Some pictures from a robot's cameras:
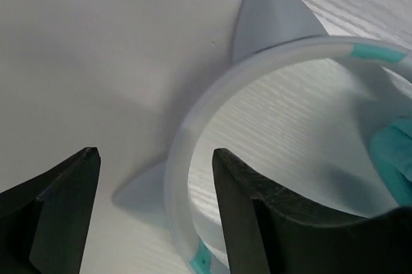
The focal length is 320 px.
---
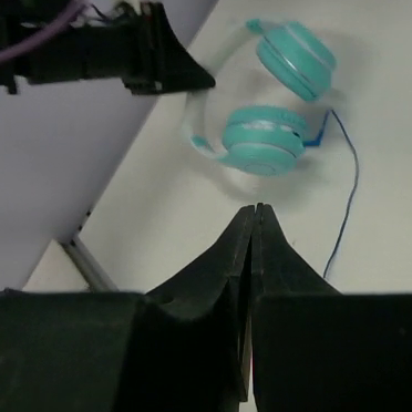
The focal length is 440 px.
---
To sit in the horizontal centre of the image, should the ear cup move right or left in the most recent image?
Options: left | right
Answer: left
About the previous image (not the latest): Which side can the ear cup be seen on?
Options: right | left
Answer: right
